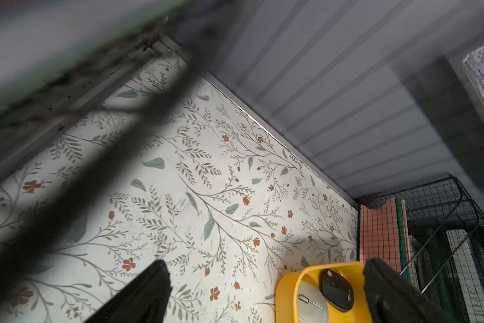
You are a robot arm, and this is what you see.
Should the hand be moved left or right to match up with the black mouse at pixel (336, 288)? Right.
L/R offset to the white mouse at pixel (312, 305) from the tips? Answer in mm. Right 84 millimetres.
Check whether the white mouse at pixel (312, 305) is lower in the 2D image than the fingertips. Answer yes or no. Yes.
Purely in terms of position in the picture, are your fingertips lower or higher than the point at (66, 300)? Higher.
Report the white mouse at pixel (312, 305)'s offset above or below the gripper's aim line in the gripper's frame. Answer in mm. Down 296 millimetres.
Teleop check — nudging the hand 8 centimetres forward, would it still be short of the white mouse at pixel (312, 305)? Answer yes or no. Yes.
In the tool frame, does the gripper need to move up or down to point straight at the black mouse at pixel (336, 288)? Down.
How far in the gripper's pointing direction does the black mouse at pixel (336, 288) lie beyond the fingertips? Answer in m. Approximately 0.196 metres.
